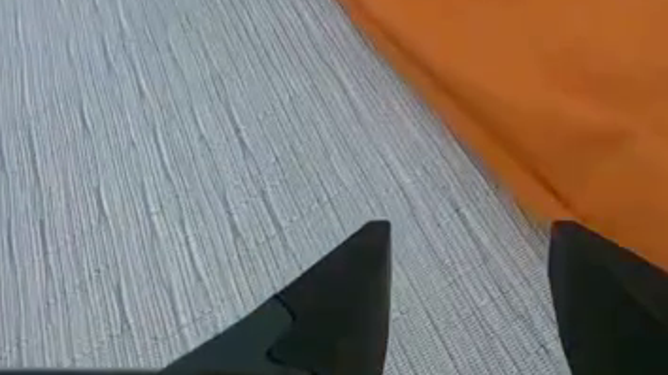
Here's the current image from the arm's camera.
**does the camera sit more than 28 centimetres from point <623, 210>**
no

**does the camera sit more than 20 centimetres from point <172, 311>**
yes

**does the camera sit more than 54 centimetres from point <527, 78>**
no

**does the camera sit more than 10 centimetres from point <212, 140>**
yes

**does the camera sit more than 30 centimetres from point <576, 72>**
no

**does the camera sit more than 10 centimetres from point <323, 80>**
yes

